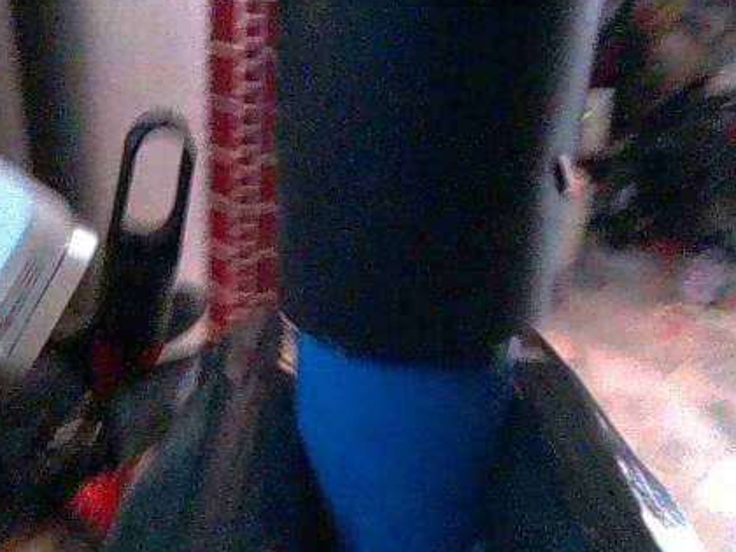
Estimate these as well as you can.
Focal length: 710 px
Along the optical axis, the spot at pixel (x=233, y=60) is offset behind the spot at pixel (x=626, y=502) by 61 cm.
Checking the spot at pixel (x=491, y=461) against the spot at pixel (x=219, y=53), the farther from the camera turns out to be the spot at pixel (x=219, y=53).
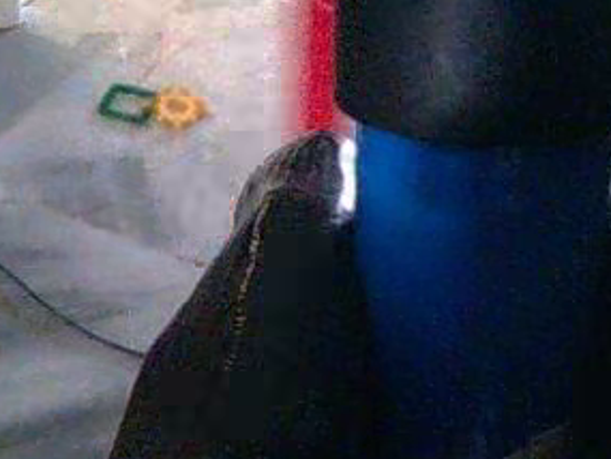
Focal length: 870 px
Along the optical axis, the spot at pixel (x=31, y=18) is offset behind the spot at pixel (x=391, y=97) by 126 cm.
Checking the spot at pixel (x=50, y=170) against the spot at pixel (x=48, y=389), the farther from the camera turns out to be the spot at pixel (x=50, y=170).
